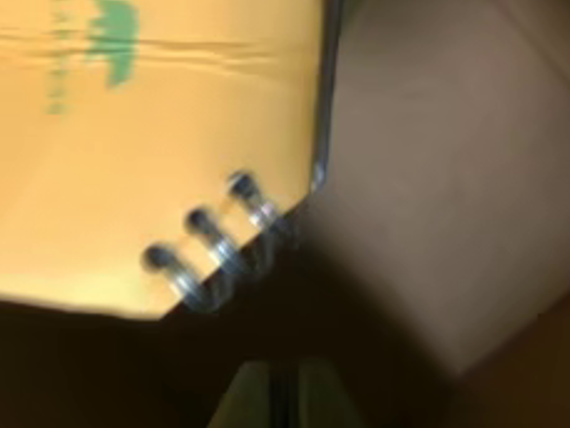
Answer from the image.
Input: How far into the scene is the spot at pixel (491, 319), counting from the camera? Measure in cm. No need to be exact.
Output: 21 cm
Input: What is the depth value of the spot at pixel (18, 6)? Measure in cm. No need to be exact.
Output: 11 cm
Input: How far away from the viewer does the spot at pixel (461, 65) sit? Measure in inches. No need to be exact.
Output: 8 in
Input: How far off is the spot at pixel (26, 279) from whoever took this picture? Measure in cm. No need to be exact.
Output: 11 cm
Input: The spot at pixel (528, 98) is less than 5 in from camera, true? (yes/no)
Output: no
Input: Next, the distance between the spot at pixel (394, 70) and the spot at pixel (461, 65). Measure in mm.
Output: 17 mm
